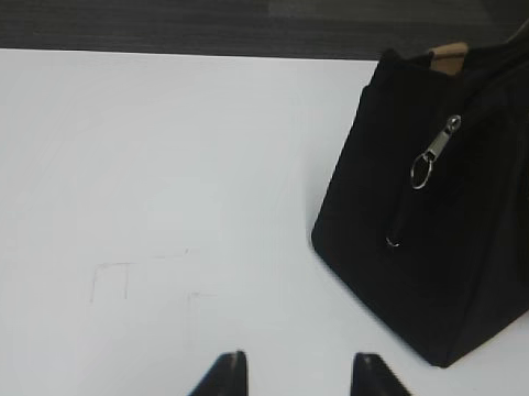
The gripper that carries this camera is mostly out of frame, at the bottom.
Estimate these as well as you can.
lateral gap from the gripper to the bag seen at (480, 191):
Right: 10 centimeters.
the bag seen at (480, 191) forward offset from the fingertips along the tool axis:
20 centimeters.
